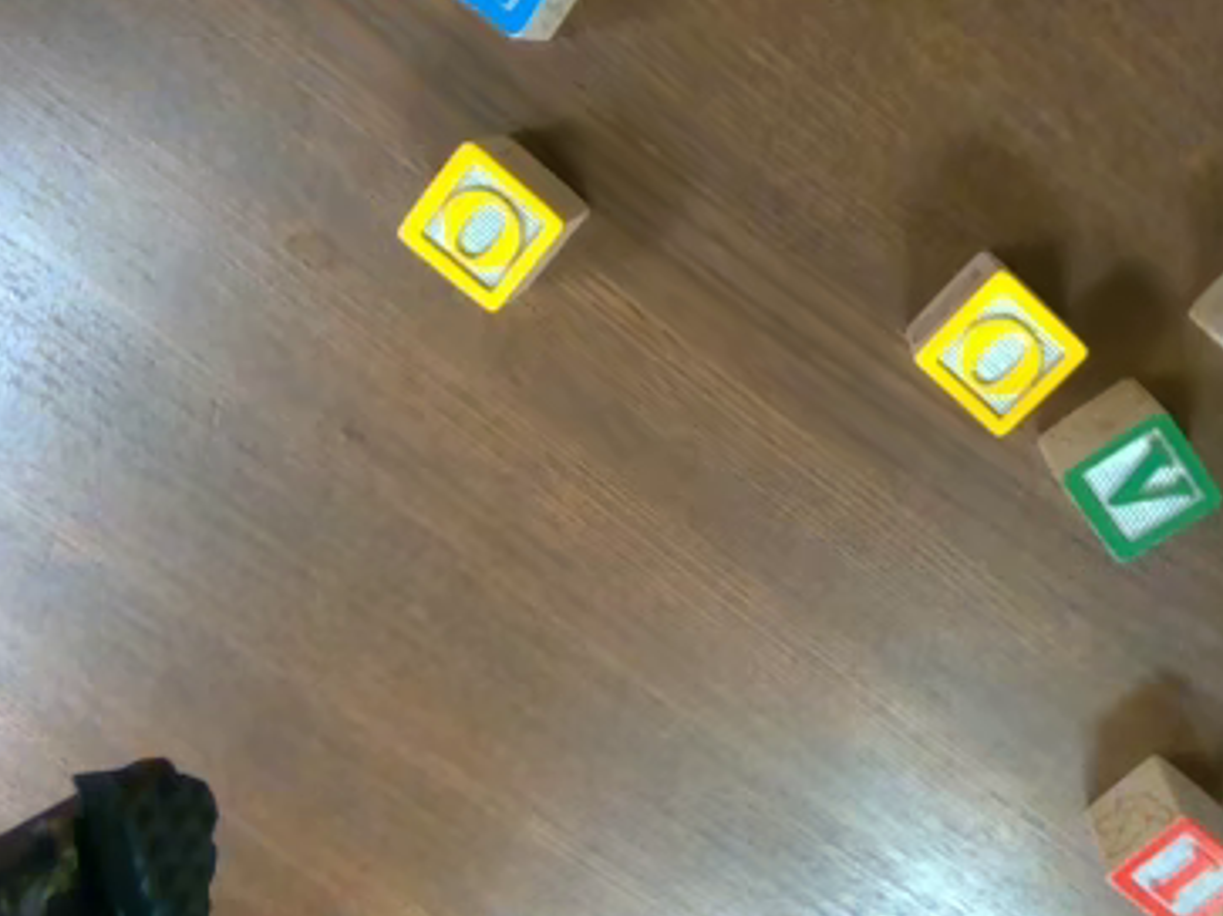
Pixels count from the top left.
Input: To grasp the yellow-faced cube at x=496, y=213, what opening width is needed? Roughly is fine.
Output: From the image, the width of the yellow-faced cube at x=496, y=213 is estimated at 0.03 meters.
